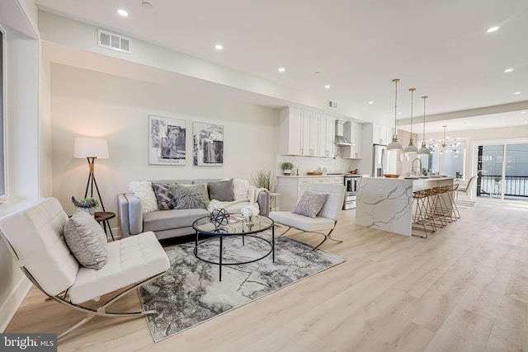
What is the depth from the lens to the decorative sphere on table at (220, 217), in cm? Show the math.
Opposite edges: (210, 216), (229, 216)
Physical size across the view: about 23.8 cm
Size in pixels = 229 - 210 = 19 px
Focal length: about 230 px
Depth = focal length * physical size / size in pixels = 230 * 23.8 / 19 = 288.1 cm
